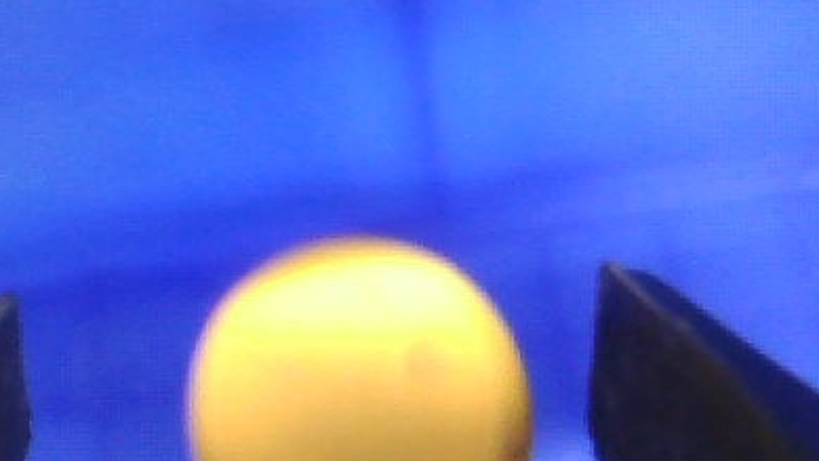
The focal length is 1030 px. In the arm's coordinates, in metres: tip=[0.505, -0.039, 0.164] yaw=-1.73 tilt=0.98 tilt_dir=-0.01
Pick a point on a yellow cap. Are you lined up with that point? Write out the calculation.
Yellow cap: at (361, 422)
Where the gripper would land if lowered straight down: (307, 359)
Error right in the picture ≈ 0.006 m
Error up in the picture ≈ -0.008 m
Picture right, in the arm's axes = (cos(yaw), sin(yaw)) = (cos(-1.73), sin(-1.73)) = (-0.159, -0.987)
Picture up, in the arm's axes = (-sin(yaw), cos(yaw)) = (0.987, -0.159)
Move = error right * picture right + error up * picture up = 0.006 * (-0.159, -0.987) + (-0.008) * (0.987, -0.159) = (-0.009, -0.005) m
Target = tip + move = (0.505, -0.039) + (-0.009, -0.005) = (0.496, -0.044) m
Distance to move = sqrt((-0.009)^2 + (-0.005)^2) = 0.010 m
Lined up (within 0.02 m)? 0.010 < 0.02, so yes
